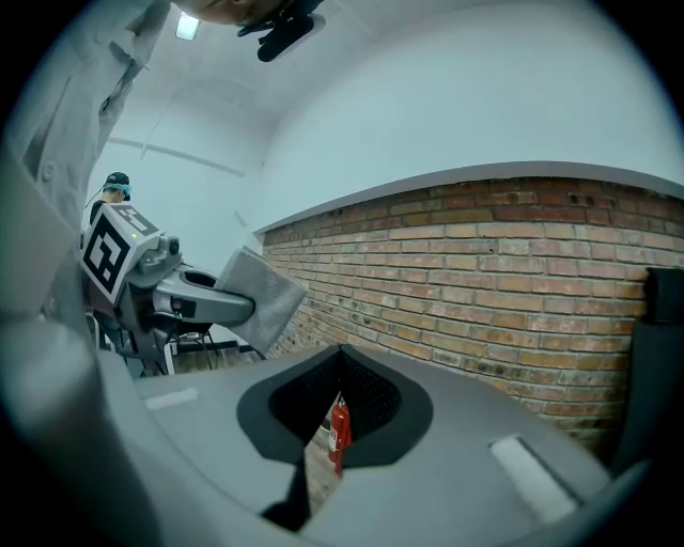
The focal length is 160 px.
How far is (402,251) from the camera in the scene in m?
0.670

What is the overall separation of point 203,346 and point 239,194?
1714 mm

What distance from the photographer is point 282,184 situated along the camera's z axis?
4.104 ft

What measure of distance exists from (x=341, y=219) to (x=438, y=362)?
2.843 ft

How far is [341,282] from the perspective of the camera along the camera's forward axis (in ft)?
2.924

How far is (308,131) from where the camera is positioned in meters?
1.092

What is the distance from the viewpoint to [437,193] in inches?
22.63

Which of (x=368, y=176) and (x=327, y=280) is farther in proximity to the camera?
(x=327, y=280)

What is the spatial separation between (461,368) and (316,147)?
144.1 centimetres

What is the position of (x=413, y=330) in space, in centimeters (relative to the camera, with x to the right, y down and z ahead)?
(28.6, 24.2, 60.2)

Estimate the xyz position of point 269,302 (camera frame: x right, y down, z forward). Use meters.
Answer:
(-0.081, 0.036, 0.171)

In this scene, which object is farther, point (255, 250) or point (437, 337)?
point (255, 250)

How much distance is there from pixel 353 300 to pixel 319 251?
0.419 m

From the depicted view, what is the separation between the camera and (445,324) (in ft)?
1.714

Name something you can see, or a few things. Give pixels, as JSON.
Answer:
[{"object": "extinguisher", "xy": [339, 428]}]

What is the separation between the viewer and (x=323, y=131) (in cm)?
93.6

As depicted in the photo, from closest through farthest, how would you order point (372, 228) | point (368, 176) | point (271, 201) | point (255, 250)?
point (368, 176) → point (372, 228) → point (271, 201) → point (255, 250)

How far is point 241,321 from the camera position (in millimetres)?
163
